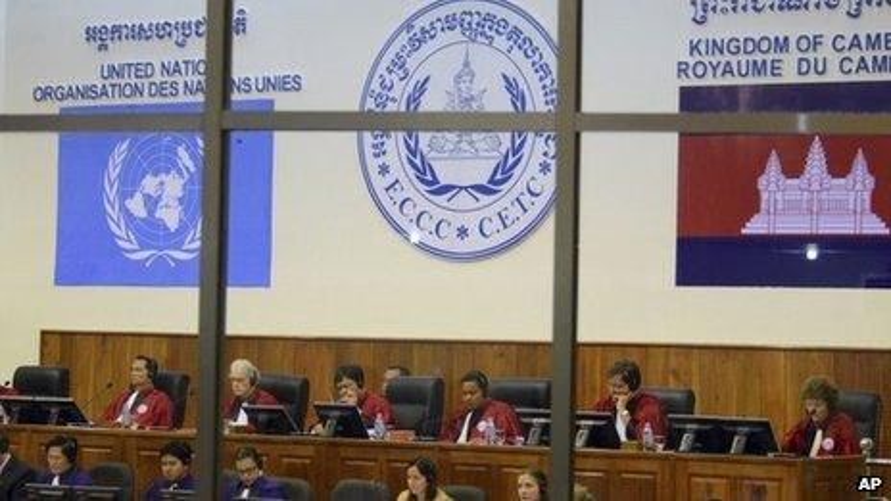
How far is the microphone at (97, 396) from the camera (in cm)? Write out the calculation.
Edge pixels: (114, 382), (87, 423)
Actual size across the line of sight ≈ 22.6 cm
Size in the image = sqrt((114 - 87)^2 + (423 - 382)^2) = 49 px
Focal length ≈ 3000 px
Depth = focal length * actual size / size in the image = 3000 * 22.6 / 49 = 1383.7 cm
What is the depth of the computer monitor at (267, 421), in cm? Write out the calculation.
Edge pixels: (248, 423), (296, 425)
Actual size across the line of sight ≈ 20.4 cm
Size in the image = sqrt((296 - 248)^2 + (425 - 423)^2) = 48 px
Depth = focal length * actual size / size in the image = 3000 * 20.4 / 48 = 1275.0 cm
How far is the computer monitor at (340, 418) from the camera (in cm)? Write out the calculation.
Edge pixels: (313, 405), (368, 437)
Actual size across the line of sight ≈ 29.6 cm
Size in the image = sqrt((368 - 313)^2 + (437 - 405)^2) = 64 px
Depth = focal length * actual size / size in the image = 3000 * 29.6 / 64 = 1387.5 cm
